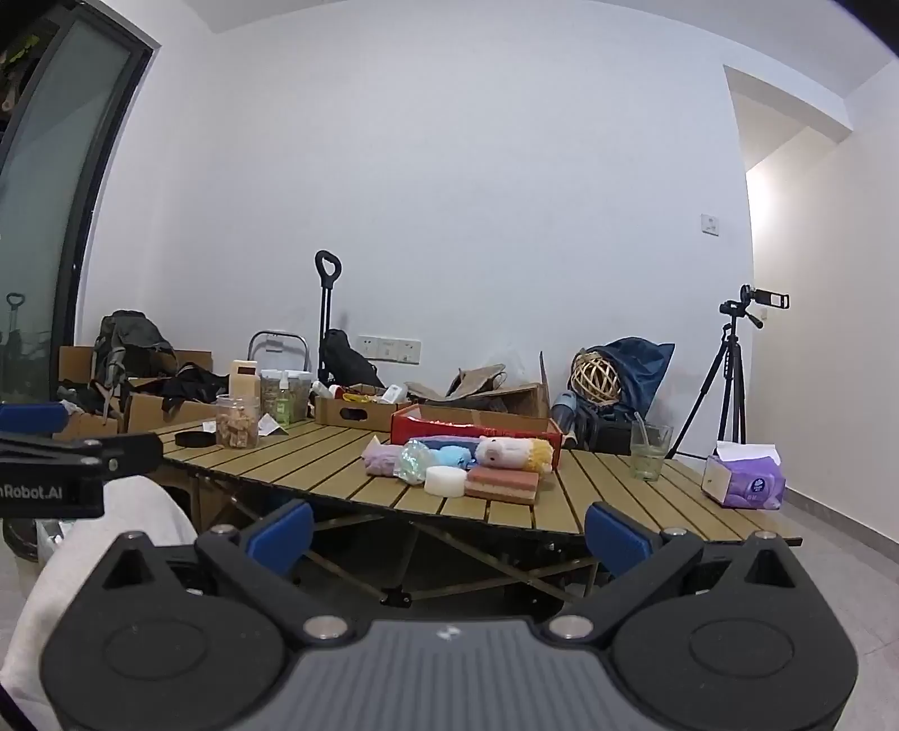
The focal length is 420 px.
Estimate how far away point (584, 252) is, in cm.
147.7
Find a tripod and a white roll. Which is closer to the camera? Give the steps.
Tripod: at (731, 353), depth ≈ 115.2 cm
White roll: at (444, 481), depth ≈ 57.0 cm
Depths: 57.0 < 115.2
Closer: white roll
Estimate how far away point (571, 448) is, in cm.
101.6
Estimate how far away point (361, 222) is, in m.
1.566
